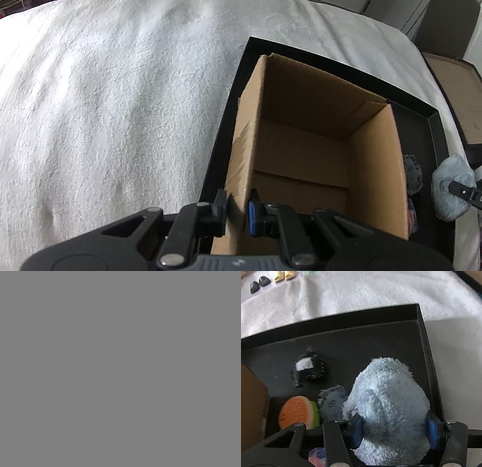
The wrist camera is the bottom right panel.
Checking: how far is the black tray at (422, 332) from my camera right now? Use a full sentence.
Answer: In this image, the depth of the black tray at (422, 332) is roughly 25.6 cm.
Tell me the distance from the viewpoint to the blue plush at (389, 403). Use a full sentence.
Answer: The blue plush at (389, 403) sits 11.4 cm from the camera.
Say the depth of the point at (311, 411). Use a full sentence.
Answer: In camera coordinates, the point at (311, 411) has a depth of 21.8 cm.
